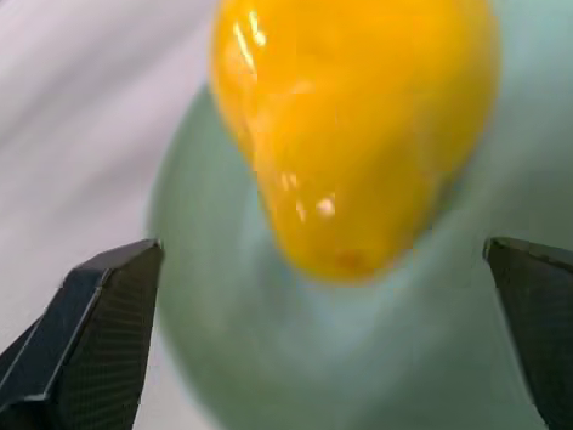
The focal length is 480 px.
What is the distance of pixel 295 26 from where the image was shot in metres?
0.10

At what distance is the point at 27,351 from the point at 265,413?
0.07 metres

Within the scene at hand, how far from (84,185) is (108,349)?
0.562 ft

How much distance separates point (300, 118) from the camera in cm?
9.7

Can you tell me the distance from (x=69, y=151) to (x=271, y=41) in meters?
0.19

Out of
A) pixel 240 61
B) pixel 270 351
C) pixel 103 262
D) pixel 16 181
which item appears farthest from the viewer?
pixel 16 181

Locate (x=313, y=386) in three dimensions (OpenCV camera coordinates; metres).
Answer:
(0.007, 0.044, 0.121)

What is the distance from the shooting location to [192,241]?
0.517 ft

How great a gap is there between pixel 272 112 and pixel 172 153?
0.09m

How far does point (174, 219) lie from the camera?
164mm

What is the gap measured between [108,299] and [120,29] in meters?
0.28

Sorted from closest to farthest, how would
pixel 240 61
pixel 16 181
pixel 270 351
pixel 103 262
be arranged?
pixel 103 262 < pixel 240 61 < pixel 270 351 < pixel 16 181

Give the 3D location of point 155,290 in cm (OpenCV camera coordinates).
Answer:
(-2.6, 1.5, 9.4)

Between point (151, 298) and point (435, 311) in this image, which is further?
point (435, 311)

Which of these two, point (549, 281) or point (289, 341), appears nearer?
point (549, 281)

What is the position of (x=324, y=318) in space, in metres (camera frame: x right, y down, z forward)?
(0.010, 0.029, 0.132)

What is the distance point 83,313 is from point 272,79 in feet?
0.19

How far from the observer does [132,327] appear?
80mm

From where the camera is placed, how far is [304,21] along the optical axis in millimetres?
101

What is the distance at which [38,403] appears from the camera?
0.180 feet

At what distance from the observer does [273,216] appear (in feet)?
0.35

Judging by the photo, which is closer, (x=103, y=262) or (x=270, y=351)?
(x=103, y=262)

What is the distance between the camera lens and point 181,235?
160 mm
